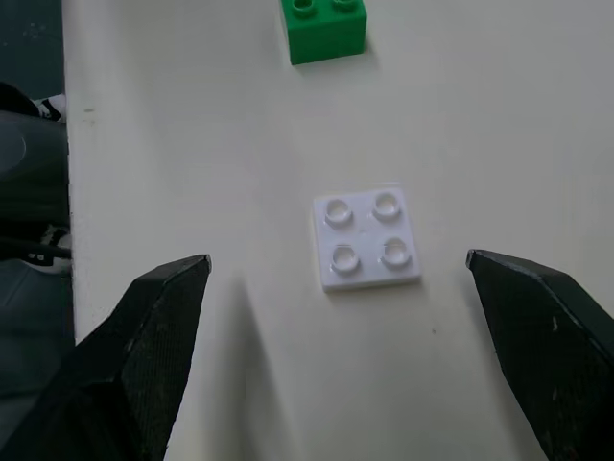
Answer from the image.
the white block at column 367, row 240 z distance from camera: 4.9 in.
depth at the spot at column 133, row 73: 6.4 in.
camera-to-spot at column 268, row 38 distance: 6.5 in.
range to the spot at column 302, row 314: 4.8 in.
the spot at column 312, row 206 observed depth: 5.3 in.
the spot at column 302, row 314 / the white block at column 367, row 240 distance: 1.3 in.
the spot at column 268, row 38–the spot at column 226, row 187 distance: 2.9 in.
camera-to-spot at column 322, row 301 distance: 4.8 in.
